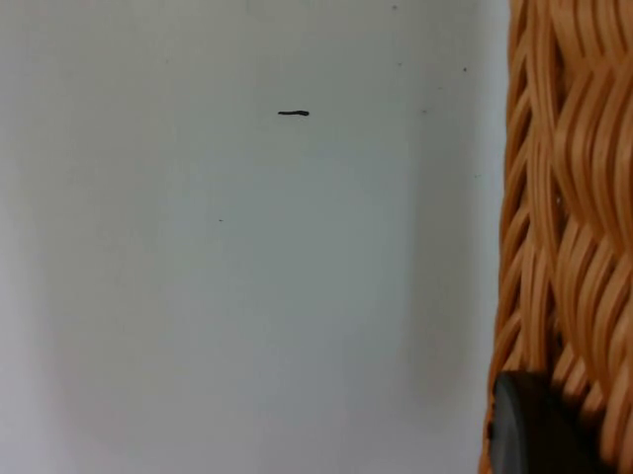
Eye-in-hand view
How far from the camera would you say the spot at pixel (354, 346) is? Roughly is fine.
Approx. 0.31 metres
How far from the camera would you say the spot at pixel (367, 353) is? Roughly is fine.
Approx. 0.31 metres
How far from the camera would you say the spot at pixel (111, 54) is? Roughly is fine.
Approx. 0.23 metres
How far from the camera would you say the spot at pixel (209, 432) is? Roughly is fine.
Approx. 0.29 metres
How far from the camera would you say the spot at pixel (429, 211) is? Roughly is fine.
Approx. 0.31 metres
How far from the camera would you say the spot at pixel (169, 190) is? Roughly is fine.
Approx. 0.25 metres
